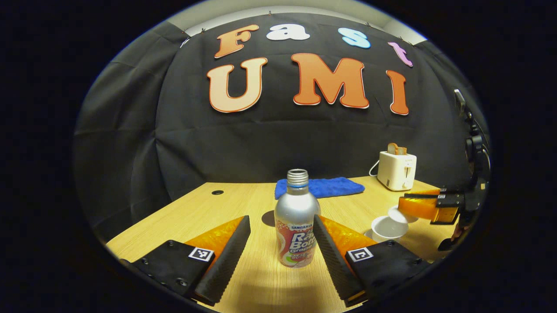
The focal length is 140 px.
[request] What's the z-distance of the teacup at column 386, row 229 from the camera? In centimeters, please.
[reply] 17.6 cm.
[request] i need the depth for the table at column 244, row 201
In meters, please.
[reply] It's roughly 0.443 m from the lens.
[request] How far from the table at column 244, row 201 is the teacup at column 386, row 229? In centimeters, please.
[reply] 42.4 cm or so.
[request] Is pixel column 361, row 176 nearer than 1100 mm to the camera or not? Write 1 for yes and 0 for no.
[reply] 1
